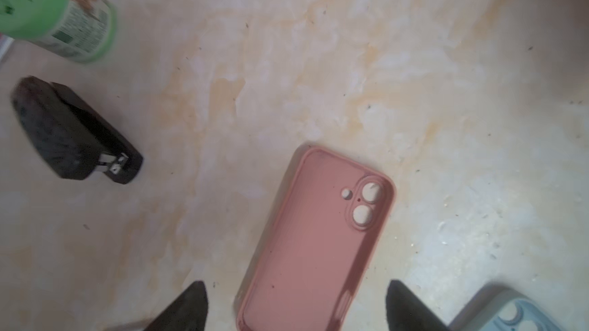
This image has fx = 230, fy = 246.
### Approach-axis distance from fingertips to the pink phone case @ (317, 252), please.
Roughly 0.070 m.

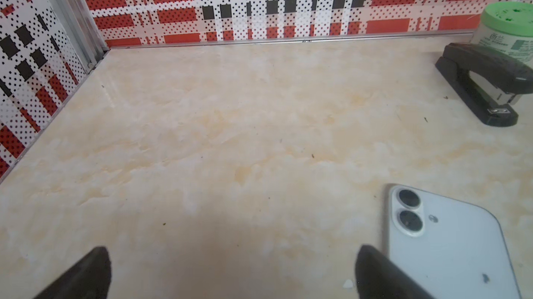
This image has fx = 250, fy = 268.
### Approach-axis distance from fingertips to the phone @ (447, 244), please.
Roughly 0.057 m.

